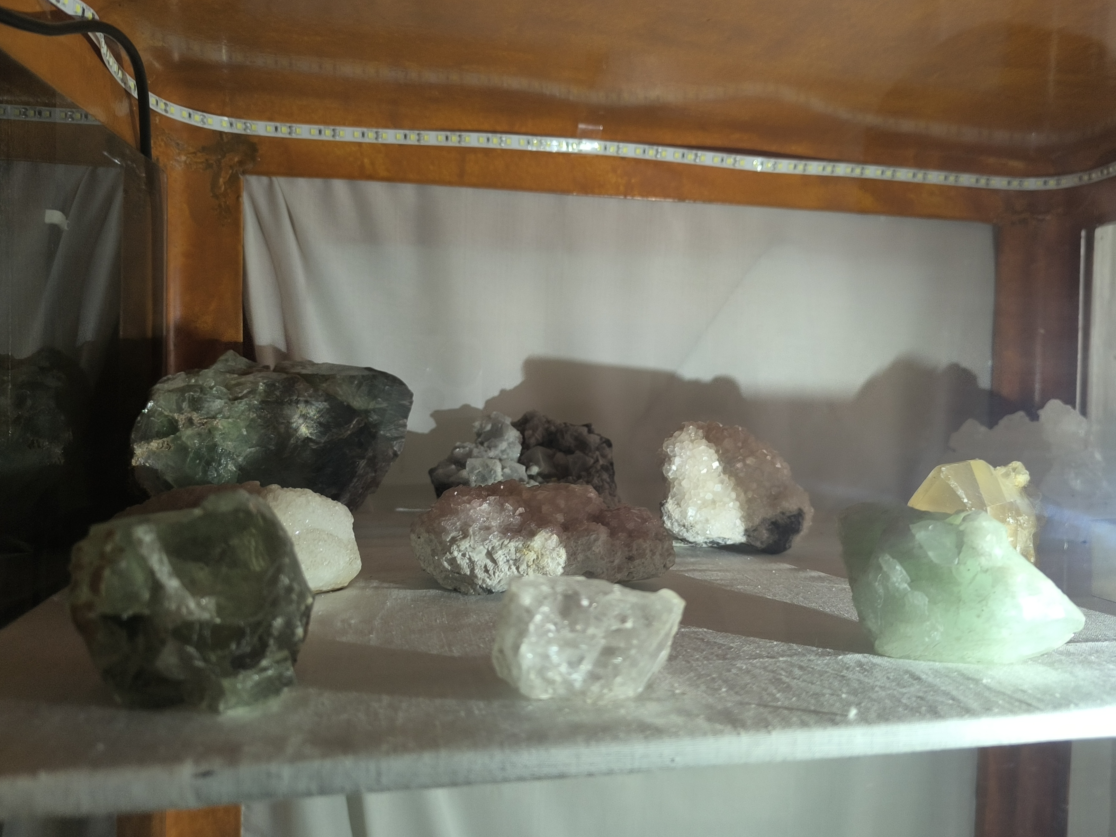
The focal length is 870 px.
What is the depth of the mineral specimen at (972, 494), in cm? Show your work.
Edges: (908, 501), (1036, 559)
Actual size ~ 6.7 cm
Size in pixels = sqrt((1036 - 908)**2 + (559 - 501)**2) = 141 px
Distance = focal length * actual size / size in pixels = 870 * 6.7 / 141 = 41.3 cm
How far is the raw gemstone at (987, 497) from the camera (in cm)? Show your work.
Edges: (908, 501), (1036, 560)
Actual size ~ 6.7 cm
Size in pixels = sqrt((1036 - 908)**2 + (560 - 501)**2) = 141 px
Distance = focal length * actual size / size in pixels = 870 * 6.7 / 141 = 41.3 cm
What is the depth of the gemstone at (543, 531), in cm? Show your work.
Edges: (411, 544), (662, 522)
Actual size ~ 10.5 cm
Size in pixels = sqrt((662 - 411)**2 + (544 - 522)**2) = 252 px
Distance = focal length * actual size / size in pixels = 870 * 10.5 / 252 = 36.2 cm
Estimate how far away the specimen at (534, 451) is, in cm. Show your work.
Edges: (430, 468), (615, 475)
Actual size ~ 10.8 cm
Size in pixels = sqrt((615 - 430)**2 + (475 - 468)**2) = 185 px
Distance = focal length * actual size / size in pixels = 870 * 10.8 / 185 = 50.8 cm
